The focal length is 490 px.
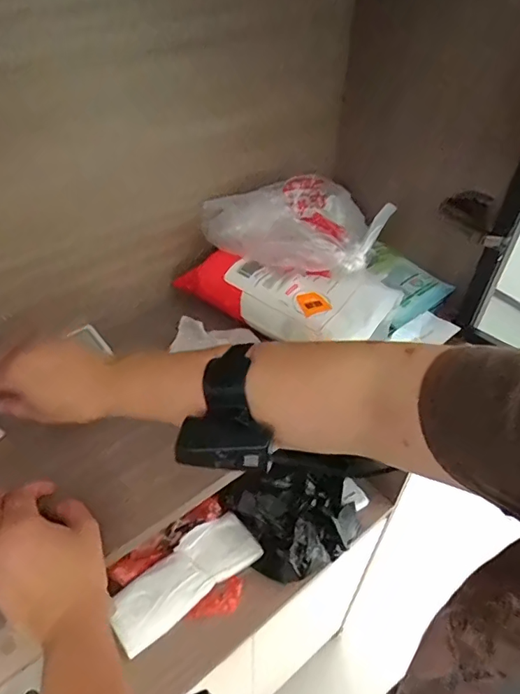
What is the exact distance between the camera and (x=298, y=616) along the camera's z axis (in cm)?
142.7

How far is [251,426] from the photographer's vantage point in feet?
1.232

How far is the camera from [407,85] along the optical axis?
0.588 m

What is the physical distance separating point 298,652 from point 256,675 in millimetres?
132

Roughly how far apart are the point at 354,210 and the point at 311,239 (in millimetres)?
93

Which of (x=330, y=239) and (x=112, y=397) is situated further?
(x=330, y=239)

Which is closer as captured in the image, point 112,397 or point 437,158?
point 112,397

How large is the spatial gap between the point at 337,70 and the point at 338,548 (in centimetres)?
78.0

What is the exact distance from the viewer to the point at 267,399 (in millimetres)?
385

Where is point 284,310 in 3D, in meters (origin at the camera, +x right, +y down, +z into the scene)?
(0.028, -0.042, 0.565)

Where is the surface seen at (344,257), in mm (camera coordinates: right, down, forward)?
(96, -101, 557)

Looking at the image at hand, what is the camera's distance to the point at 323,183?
1.982 ft

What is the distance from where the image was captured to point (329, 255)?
21.91 inches

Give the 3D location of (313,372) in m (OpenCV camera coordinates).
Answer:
(0.040, 0.019, 0.370)

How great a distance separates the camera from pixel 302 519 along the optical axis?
883mm

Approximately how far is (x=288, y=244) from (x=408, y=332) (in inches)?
7.77

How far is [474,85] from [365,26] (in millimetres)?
145

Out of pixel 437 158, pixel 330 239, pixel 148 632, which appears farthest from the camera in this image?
pixel 148 632

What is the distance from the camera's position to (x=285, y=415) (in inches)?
15.04

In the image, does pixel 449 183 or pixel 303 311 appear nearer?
pixel 303 311

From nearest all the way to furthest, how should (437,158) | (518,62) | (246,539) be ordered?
(518,62) < (437,158) < (246,539)

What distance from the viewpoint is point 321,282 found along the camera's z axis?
58.0 centimetres

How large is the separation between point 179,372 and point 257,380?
7.8cm
